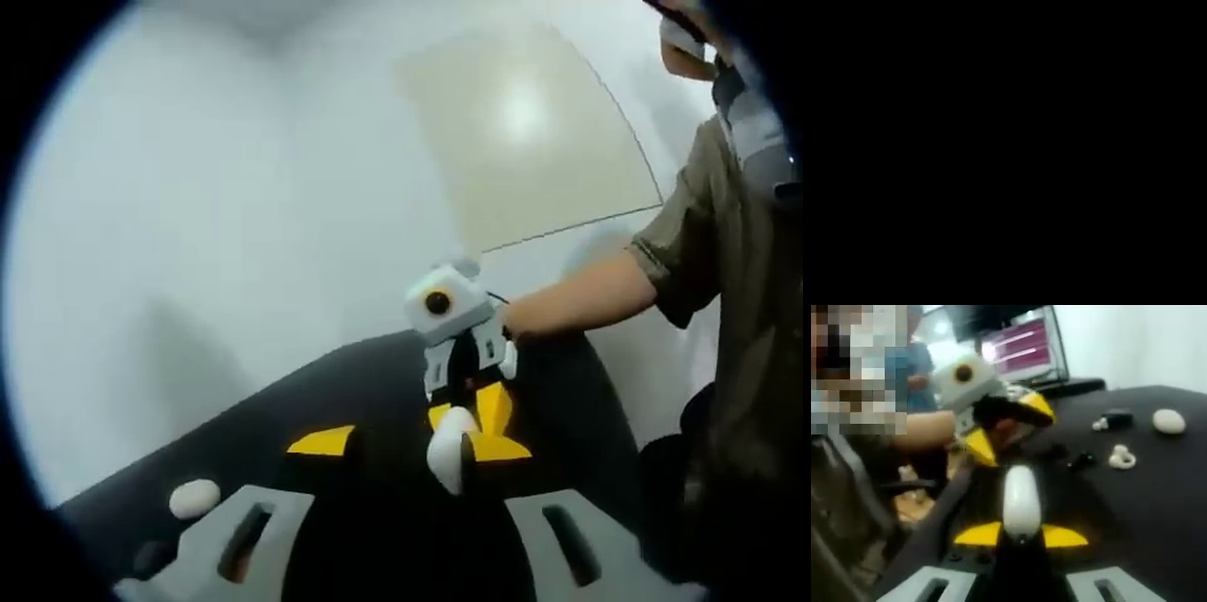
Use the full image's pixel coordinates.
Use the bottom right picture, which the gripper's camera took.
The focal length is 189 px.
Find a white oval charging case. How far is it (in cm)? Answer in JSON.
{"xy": [1021, 498], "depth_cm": 10.2}
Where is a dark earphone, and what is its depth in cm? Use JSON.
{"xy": [1083, 460], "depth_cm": 20.0}
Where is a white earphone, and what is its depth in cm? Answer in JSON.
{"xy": [1122, 458], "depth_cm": 17.8}
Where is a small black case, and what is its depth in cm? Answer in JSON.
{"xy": [1117, 416], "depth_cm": 28.8}
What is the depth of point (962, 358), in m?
0.219
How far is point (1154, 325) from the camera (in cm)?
52.6
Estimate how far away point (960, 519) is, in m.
0.154
